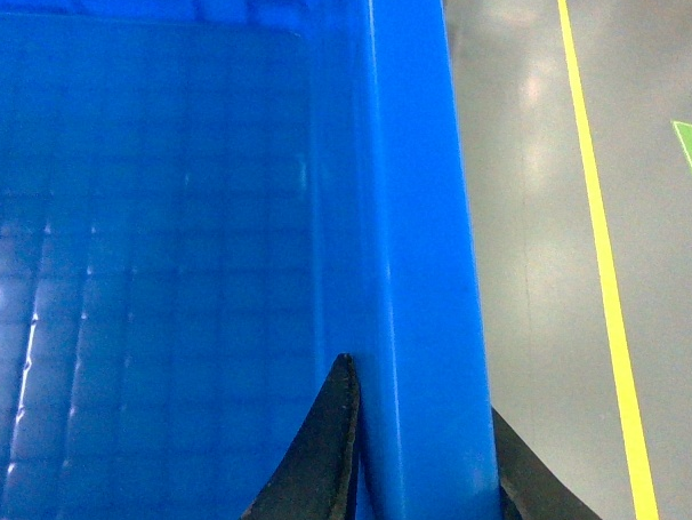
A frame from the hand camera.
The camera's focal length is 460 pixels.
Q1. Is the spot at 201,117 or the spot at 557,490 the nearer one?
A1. spot at 557,490

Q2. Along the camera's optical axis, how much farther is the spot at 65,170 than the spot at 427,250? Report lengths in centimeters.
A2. 16.5

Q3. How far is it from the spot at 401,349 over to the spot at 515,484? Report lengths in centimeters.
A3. 2.4

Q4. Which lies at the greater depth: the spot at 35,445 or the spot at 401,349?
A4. spot at 35,445

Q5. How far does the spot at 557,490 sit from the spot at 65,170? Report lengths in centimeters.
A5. 25.9

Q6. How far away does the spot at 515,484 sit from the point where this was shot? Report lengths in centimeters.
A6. 6.1

